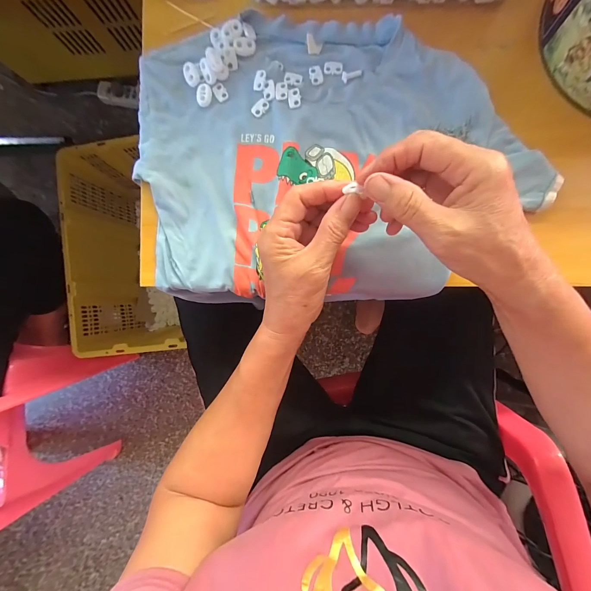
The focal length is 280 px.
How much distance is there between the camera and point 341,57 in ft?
0.915

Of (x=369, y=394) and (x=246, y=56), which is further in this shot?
(x=369, y=394)

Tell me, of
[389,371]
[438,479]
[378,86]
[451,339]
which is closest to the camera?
[378,86]

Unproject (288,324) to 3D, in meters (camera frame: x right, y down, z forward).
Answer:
(-0.006, 0.025, 0.233)

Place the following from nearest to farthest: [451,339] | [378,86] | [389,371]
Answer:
[378,86], [451,339], [389,371]

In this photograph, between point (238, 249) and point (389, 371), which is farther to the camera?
point (389, 371)

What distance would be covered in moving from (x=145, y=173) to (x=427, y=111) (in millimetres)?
288

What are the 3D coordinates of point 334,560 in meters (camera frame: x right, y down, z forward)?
(0.028, 0.190, 0.199)

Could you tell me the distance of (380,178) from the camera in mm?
188

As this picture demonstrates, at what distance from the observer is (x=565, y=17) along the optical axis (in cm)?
23.4

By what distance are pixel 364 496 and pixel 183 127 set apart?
404mm

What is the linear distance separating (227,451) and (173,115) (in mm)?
349

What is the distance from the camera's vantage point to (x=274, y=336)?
0.792 feet

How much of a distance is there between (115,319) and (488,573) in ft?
2.690

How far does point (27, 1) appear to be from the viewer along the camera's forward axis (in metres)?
0.644

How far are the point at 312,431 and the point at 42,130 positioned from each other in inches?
49.32

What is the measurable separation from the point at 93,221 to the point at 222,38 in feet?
1.880

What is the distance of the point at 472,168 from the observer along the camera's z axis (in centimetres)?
16.7

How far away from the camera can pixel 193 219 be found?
0.292 metres

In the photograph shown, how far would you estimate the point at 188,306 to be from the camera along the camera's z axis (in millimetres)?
383

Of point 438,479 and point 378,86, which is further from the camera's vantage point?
point 438,479

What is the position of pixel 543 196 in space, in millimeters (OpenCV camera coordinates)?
(225, -89, 251)

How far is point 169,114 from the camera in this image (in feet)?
0.964
